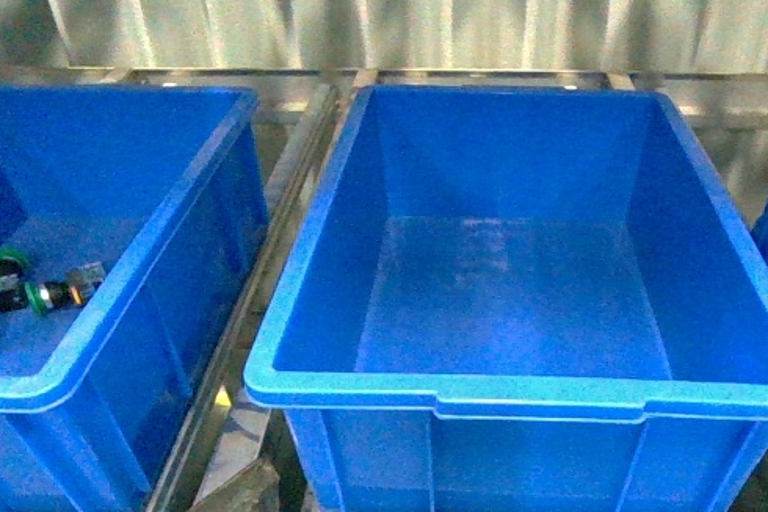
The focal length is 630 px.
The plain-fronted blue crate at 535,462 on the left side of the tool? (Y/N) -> N.
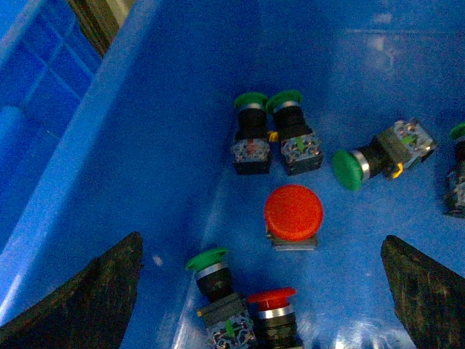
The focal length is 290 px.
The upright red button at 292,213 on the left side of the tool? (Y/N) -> N.
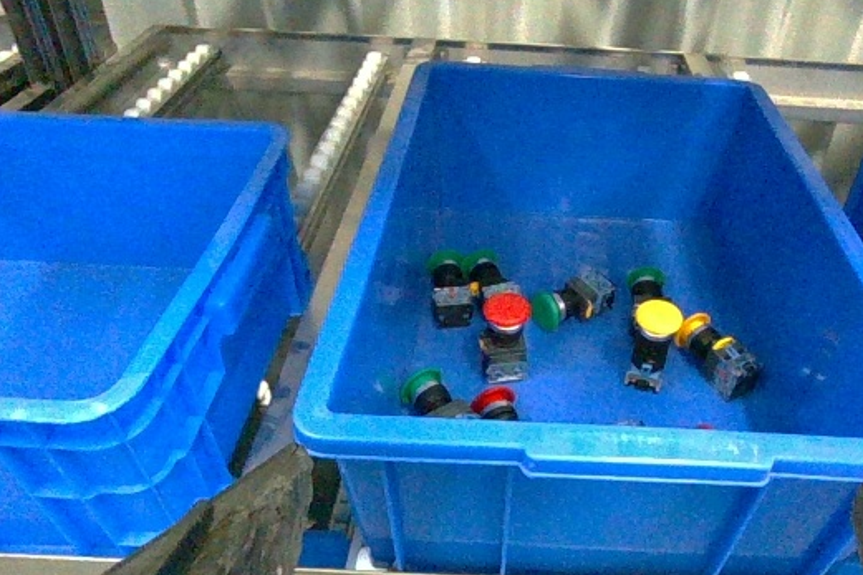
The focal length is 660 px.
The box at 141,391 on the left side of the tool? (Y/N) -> Y.
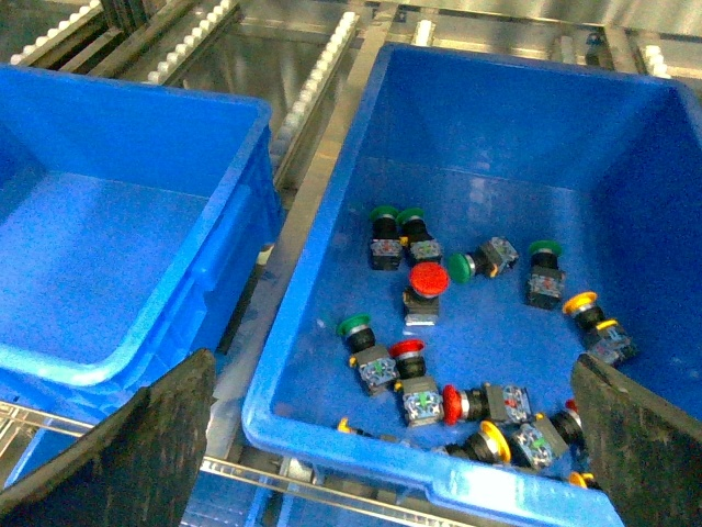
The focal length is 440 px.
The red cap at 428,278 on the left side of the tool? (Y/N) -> N.
